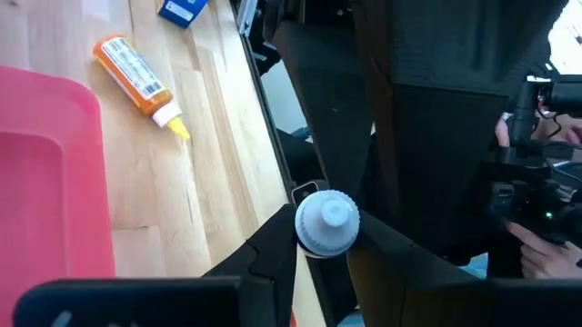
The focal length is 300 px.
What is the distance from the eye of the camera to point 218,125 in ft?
1.252

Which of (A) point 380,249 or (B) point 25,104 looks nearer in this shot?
(A) point 380,249

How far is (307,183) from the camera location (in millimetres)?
398

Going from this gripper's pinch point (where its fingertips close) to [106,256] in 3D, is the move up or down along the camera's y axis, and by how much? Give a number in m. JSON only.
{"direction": "down", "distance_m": 0.036}

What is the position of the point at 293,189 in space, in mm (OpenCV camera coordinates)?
(0, 32, 420)

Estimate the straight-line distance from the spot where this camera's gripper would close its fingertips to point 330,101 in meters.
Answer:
0.048

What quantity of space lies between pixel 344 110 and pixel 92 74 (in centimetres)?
28.2

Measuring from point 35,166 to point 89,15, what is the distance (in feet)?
0.601

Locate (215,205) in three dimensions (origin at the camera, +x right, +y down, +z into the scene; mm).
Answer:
(-86, 44, 328)

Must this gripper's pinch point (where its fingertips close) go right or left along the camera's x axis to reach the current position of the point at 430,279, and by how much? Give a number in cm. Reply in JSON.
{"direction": "right", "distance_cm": 1.7}

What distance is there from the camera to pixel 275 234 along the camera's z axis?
0.263ft

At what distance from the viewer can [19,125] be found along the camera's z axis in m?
0.221

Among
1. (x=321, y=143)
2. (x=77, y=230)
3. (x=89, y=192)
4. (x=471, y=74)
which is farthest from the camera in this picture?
(x=77, y=230)

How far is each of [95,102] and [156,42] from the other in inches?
7.50

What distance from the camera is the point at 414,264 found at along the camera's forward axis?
64mm

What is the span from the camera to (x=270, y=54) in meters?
0.727

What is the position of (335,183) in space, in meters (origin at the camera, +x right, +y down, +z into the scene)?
(0.017, 0.007, 0.122)

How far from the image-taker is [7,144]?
21.8 cm

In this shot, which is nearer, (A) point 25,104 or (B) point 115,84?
(A) point 25,104

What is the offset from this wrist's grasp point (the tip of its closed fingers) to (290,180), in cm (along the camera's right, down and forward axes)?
(-1.4, 0.1, 32.6)

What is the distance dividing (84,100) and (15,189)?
81mm

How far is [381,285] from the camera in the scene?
71mm

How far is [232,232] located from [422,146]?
29.7 centimetres

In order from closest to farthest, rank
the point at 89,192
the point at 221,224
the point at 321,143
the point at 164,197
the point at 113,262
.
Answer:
the point at 321,143, the point at 113,262, the point at 89,192, the point at 164,197, the point at 221,224

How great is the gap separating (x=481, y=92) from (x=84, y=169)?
0.797 ft

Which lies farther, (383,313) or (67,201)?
(67,201)

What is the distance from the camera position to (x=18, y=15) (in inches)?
10.25
